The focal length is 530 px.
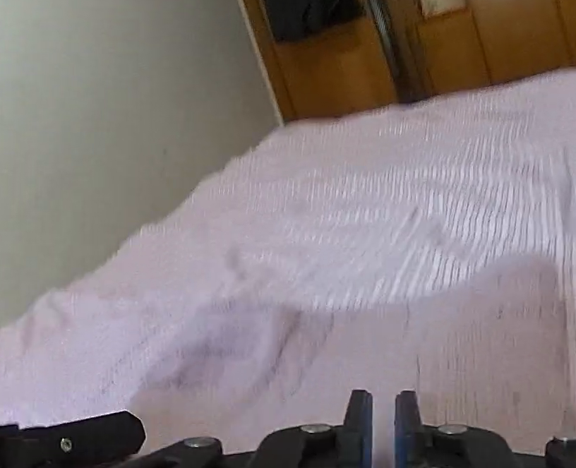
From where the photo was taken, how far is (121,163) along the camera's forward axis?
2522 millimetres

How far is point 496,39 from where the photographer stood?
2.50m

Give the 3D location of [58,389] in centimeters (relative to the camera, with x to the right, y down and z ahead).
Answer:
(-22.4, 13.6, 45.6)

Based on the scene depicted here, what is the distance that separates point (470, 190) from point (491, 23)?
2347 millimetres

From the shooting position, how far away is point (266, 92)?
12.232 ft

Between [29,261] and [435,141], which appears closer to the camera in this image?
[435,141]

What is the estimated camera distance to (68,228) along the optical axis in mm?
2176

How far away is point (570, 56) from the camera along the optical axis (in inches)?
91.70

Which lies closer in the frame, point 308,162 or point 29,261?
point 308,162

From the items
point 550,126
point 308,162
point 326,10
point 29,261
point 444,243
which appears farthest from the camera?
point 326,10

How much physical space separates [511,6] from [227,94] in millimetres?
1800

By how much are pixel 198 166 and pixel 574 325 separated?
284.0cm

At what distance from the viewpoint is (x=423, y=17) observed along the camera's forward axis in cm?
292.2

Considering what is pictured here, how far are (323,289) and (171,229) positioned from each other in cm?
55.3

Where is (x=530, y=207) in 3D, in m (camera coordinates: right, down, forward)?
(0.220, -0.029, 0.451)

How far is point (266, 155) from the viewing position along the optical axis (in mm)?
1324

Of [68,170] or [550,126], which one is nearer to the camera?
[550,126]

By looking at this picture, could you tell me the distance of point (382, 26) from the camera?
3185mm

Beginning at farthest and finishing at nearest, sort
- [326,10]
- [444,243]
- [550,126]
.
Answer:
1. [326,10]
2. [550,126]
3. [444,243]

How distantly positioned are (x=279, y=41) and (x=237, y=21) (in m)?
0.41

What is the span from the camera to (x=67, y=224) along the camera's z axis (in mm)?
2182

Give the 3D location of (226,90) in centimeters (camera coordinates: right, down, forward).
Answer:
(-42.1, -92.7, 334.3)

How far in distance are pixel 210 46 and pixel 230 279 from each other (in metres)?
3.06
